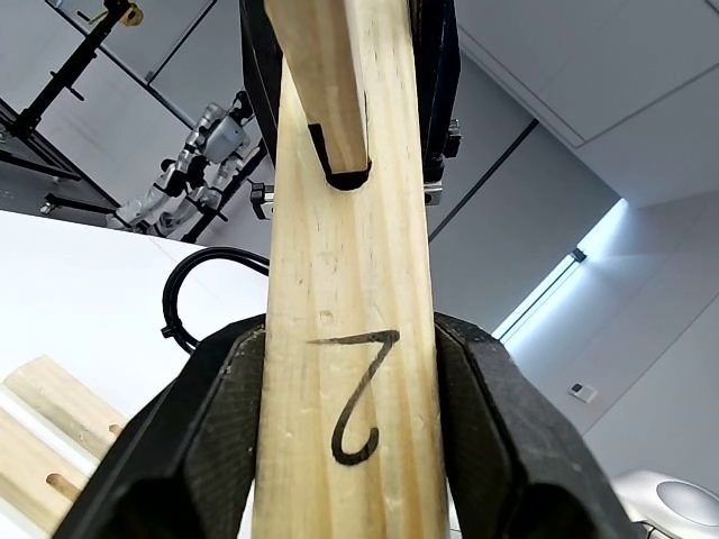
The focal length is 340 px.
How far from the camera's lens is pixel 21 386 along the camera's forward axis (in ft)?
0.980

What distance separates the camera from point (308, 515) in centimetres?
6.4

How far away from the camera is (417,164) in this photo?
0.087 meters

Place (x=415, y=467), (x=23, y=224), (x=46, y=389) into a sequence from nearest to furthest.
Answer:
(x=415, y=467)
(x=46, y=389)
(x=23, y=224)

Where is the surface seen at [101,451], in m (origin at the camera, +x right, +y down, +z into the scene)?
(-0.231, 0.142, 0.306)

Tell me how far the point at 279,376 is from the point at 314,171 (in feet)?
0.160

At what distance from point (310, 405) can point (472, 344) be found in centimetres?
3.5

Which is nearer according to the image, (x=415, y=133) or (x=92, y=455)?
(x=415, y=133)

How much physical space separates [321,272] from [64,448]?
0.357 meters

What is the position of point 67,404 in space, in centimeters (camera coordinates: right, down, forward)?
(-26.4, 10.1, 30.9)

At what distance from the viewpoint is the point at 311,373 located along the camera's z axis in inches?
2.78

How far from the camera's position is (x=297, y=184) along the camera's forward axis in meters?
0.083

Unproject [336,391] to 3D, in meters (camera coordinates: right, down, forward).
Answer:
(-0.005, 0.020, 0.069)

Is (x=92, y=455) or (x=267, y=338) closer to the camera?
(x=267, y=338)

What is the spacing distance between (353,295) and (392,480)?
3.7cm

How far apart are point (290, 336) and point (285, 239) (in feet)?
0.080

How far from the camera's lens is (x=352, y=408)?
6.8 cm

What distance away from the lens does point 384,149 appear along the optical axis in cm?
8.2

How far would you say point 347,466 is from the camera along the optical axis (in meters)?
0.066

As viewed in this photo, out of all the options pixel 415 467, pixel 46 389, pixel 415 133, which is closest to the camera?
pixel 415 467

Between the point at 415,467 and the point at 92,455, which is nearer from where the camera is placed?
the point at 415,467

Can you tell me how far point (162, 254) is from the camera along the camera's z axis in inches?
30.76

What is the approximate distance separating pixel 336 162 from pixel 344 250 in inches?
0.79
